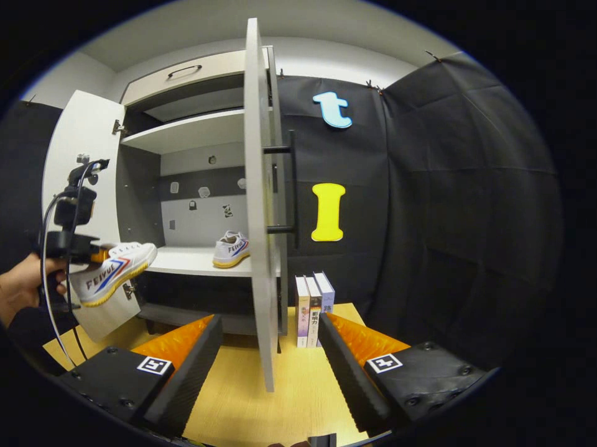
(1) Is the camera closer to the point at 247,324 than to the point at 403,266? Return JSON.
Solution: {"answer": true}
(2) Is the point at 166,315 nearer than 100 cm to the camera or not? Return JSON.
Solution: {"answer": true}
(3) how far between the point at 206,147 and the point at 247,324
I need it in centimetres. Return JSON.
Solution: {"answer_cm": 73.0}
(4) Farther one, the point at 134,169 or the point at 366,222? Return JSON.
Solution: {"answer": "point at 366,222"}
(5) Guess how far the point at 364,198 is from the lens. I need it in centimetres. Return JSON.
Solution: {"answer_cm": 98.4}
